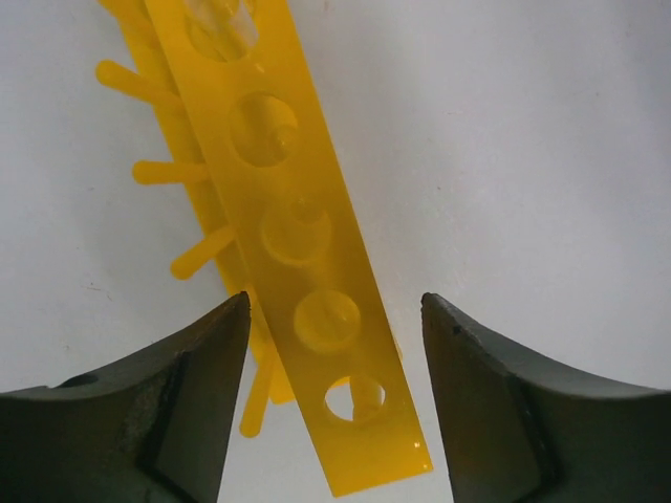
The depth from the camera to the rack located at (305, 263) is 0.13 metres.
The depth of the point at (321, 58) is 0.20 metres.
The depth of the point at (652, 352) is 0.24 metres.
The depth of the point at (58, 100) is 0.20 metres.
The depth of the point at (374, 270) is 0.23 metres.
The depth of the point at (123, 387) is 0.07 metres.
